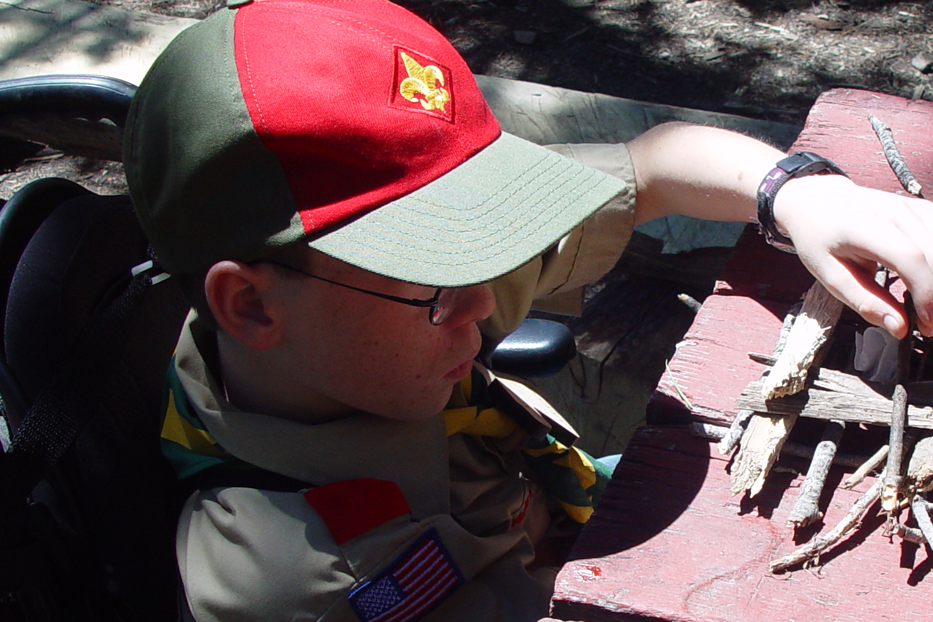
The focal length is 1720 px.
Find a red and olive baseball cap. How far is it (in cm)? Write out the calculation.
Position in the image: (342, 147)
Endpoints: (134, 104), (607, 201)
Apparent size = sqrt((607 - 134)^2 + (201 - 104)^2) = 483 px
Physical size: about 25.5 cm
Distance = focal length * physical size / apparent size = 1720 * 25.5 / 483 = 90.8 cm
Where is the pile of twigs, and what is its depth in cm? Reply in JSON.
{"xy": [914, 411], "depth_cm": 89.1}
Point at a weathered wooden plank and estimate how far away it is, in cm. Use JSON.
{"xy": [874, 403], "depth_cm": 90.6}
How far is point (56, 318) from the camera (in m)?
1.027
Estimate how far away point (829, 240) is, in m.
0.976
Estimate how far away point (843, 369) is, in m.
0.945
